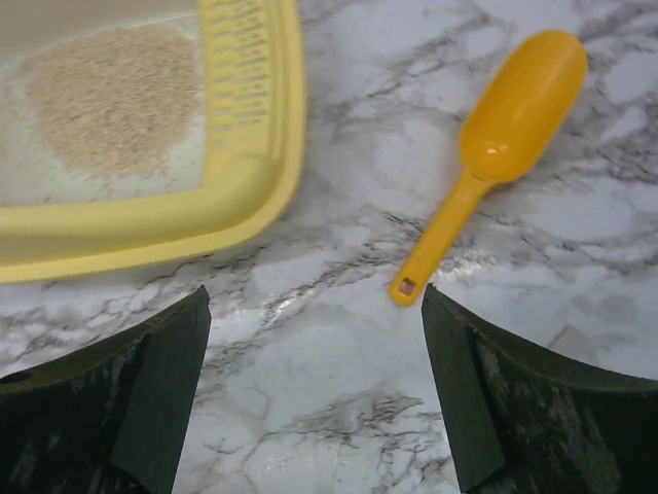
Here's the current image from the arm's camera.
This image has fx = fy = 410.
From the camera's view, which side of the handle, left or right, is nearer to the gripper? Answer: Left.
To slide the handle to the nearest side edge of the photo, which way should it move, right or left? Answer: Right.
